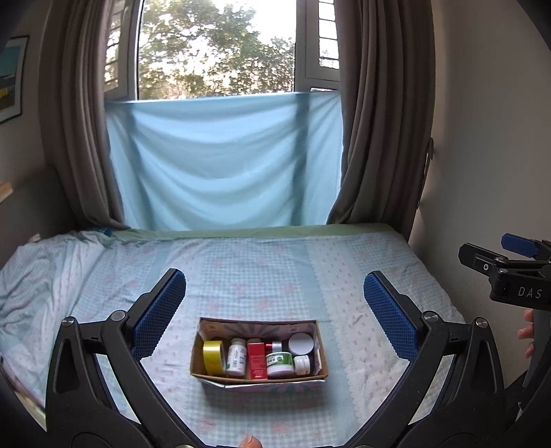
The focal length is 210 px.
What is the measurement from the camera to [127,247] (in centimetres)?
82.8

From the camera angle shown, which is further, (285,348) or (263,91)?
(263,91)

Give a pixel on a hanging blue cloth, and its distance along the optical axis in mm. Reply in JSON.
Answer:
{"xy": [224, 162], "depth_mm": 1056}

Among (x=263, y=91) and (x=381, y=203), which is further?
(x=381, y=203)

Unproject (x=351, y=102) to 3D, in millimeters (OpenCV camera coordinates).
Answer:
(328, -471, 800)

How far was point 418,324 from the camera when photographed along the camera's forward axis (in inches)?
2.45

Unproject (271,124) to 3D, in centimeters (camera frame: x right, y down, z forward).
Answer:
(-2.0, -42.3, 98.9)

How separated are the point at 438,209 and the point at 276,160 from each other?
2.909ft

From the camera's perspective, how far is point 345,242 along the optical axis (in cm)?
90.6

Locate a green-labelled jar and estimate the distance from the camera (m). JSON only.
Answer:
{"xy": [280, 364], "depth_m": 0.418}

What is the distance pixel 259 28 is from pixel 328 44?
0.355 meters

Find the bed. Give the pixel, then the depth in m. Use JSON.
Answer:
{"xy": [258, 269], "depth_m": 0.785}

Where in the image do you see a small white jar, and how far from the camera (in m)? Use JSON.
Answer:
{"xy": [303, 364], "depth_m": 0.425}

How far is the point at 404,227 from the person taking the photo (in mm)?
1046

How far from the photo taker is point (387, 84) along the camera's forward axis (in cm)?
70.8

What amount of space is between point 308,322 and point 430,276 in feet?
2.059

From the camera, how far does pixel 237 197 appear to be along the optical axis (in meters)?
1.157

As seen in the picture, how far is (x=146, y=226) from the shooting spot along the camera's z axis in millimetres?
1196

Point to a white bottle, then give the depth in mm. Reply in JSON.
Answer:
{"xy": [236, 357], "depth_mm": 443}

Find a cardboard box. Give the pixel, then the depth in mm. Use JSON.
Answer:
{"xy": [196, 348], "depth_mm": 420}

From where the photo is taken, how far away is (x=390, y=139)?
2.762ft

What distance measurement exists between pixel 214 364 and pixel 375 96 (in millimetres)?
1073

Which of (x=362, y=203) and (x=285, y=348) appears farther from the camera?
(x=362, y=203)
